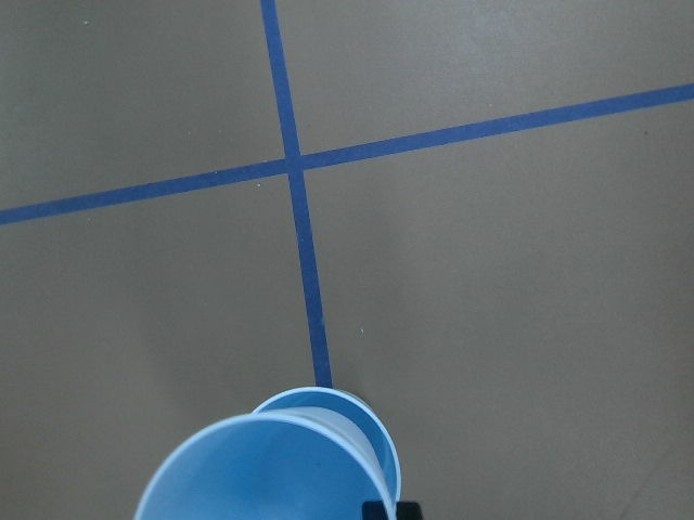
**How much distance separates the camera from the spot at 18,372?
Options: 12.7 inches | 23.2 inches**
12.7 inches

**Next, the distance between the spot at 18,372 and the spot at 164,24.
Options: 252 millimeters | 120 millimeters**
252 millimeters

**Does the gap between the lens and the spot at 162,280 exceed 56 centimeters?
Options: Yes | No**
No

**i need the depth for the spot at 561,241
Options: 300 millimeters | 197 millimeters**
300 millimeters

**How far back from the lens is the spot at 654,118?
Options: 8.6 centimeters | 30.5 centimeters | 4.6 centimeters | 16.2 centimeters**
30.5 centimeters

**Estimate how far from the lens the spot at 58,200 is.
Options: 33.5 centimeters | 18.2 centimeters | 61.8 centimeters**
33.5 centimeters

